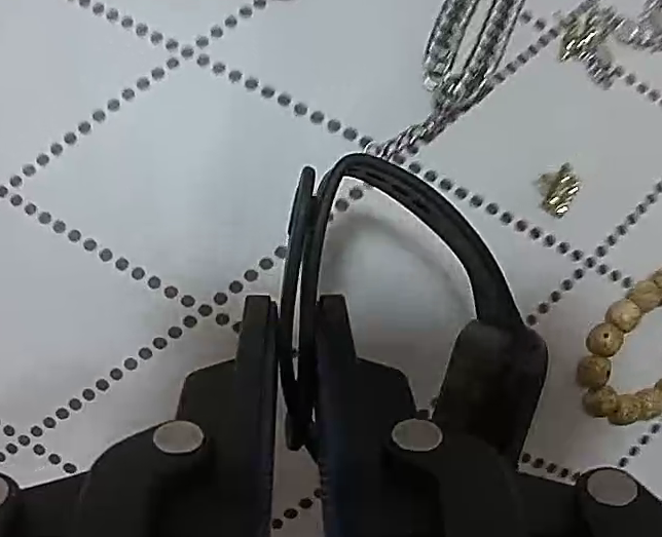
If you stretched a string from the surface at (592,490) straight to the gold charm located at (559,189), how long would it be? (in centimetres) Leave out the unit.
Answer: 11.2
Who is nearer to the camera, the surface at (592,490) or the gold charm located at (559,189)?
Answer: surface at (592,490)
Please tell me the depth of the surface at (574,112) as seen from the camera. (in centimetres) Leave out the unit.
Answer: 16.6
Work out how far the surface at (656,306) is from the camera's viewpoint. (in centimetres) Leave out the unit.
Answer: 16.9
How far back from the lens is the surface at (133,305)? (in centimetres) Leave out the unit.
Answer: 15.3
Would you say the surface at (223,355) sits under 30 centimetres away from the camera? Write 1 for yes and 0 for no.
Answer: 1
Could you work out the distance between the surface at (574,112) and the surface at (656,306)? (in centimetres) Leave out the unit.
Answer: 6.2
